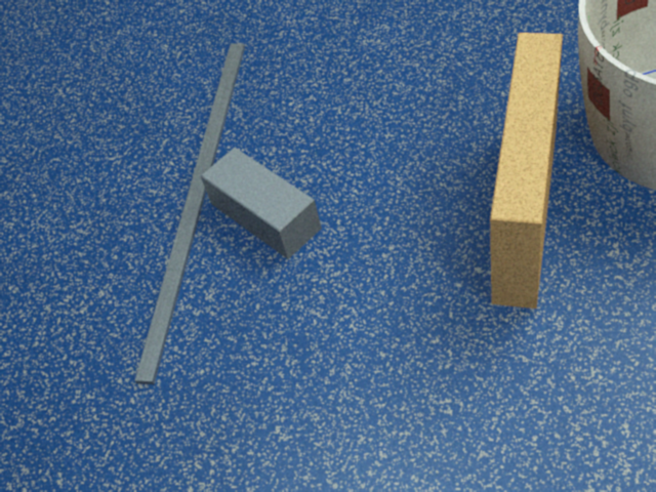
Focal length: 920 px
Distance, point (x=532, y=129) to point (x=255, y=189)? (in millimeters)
177
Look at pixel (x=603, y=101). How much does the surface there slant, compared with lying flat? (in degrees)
84
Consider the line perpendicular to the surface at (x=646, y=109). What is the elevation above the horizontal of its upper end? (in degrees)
4
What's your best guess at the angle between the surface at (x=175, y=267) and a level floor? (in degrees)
0
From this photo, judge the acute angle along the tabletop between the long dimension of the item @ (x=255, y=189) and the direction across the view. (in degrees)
44
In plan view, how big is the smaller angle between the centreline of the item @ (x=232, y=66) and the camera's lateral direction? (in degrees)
82
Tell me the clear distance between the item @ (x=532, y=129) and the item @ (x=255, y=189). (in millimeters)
113
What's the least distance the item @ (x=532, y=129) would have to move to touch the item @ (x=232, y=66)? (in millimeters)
194
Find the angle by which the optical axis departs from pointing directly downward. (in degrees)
37
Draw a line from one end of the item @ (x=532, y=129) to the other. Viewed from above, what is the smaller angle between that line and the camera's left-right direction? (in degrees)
77
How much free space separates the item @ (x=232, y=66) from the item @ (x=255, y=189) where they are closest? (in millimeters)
6
